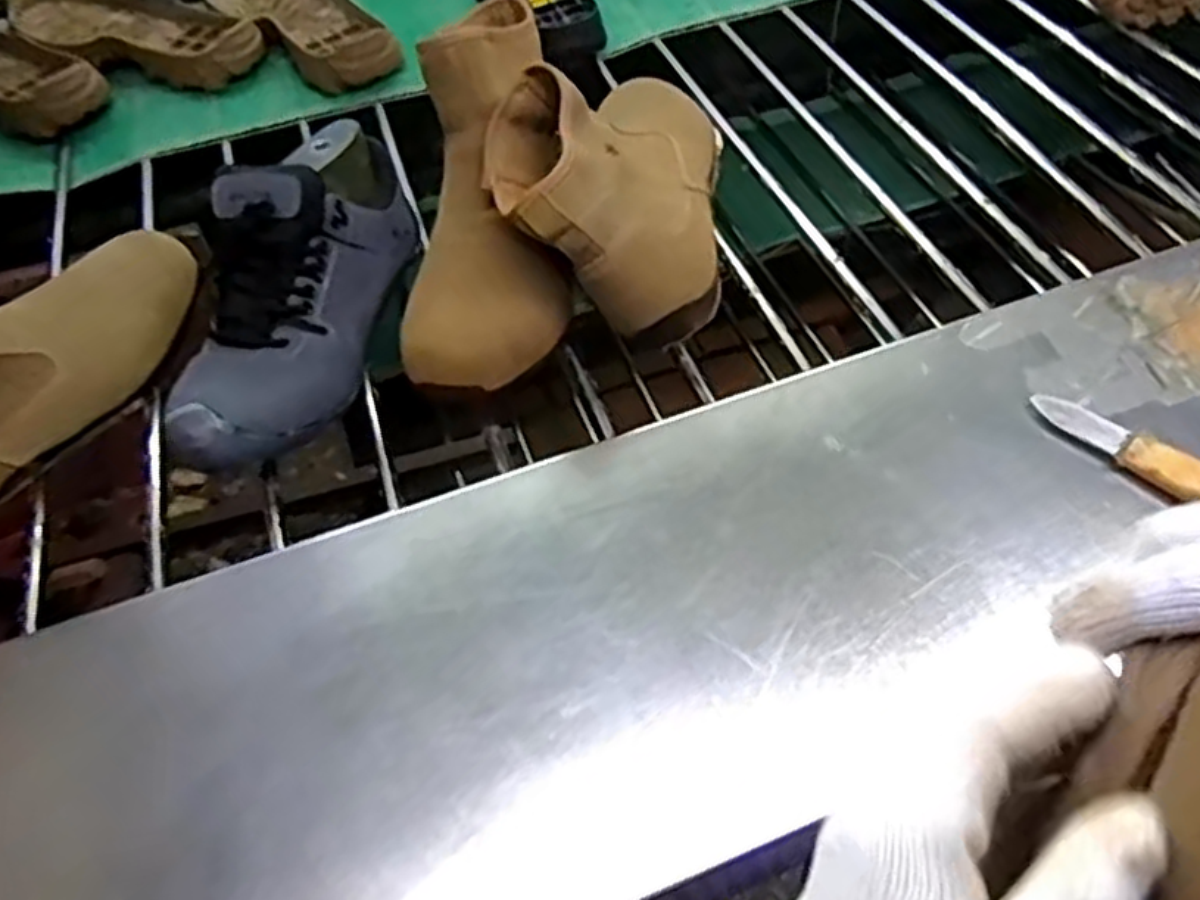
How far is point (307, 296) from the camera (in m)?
0.56
